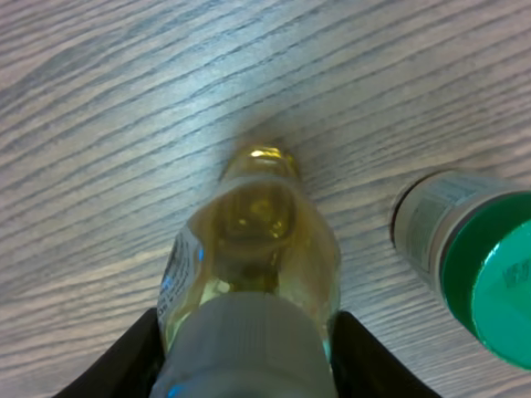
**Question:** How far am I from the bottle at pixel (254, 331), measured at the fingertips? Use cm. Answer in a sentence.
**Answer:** The gap from the gripper tips to the bottle at pixel (254, 331) is around 2.8 centimetres.

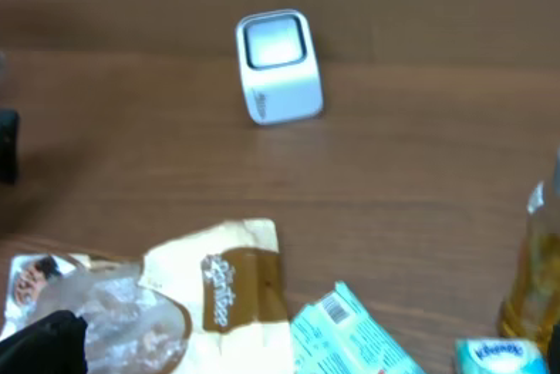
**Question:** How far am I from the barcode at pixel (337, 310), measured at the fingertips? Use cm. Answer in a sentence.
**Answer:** The gap from the gripper tips to the barcode at pixel (337, 310) is around 25.6 centimetres.

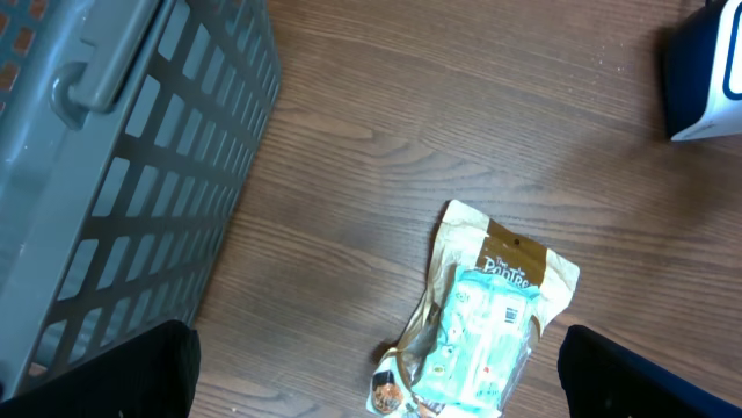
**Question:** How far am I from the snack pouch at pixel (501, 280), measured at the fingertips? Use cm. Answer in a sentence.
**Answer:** The gap from the gripper tips to the snack pouch at pixel (501, 280) is around 28.1 centimetres.

